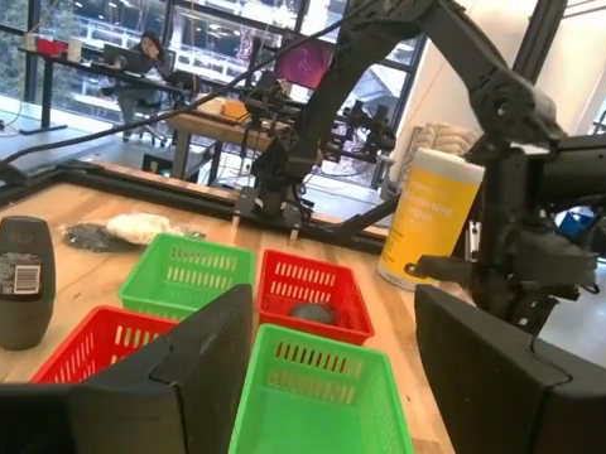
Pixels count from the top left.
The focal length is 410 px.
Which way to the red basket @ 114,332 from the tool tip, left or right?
I'd say left.
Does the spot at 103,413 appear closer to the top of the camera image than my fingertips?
No.
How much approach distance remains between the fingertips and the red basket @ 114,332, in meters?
0.171 m more.
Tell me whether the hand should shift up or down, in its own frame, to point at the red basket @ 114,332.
Move the gripper down.
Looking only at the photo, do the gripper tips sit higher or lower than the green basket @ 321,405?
The gripper tips are higher in the photo.
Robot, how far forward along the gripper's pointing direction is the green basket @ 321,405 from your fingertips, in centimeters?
Approx. 18.4 cm.
